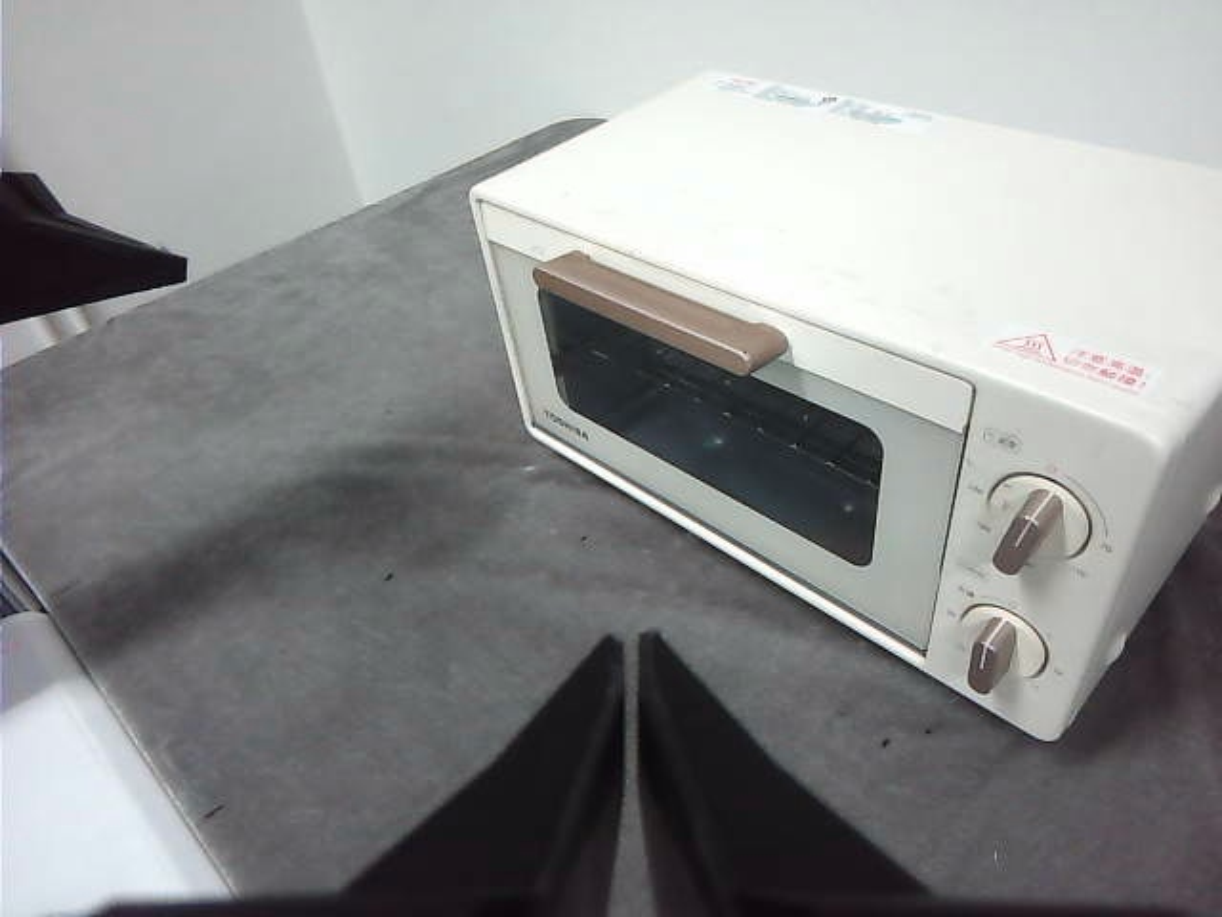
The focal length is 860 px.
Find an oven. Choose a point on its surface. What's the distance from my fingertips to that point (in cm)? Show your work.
Where the fingertips would meet: at (633, 662), depth ≈ 12.3 cm
Oven: at (858, 363), depth ≈ 34.3 cm
Forward = object depth − fingertip depth = 34.3 − 12.3 = 22.0 cm
Right of the fingertips ≈ 9.1 cm
Down from the fingertips ≈ -6.6 cm
Total distance = √(forward² + right² + down²) = √(22.0² + 9.1² + (-6.6)²) = 24.7 cm
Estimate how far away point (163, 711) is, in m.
0.477
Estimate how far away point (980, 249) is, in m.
0.366
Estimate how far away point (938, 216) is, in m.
0.390
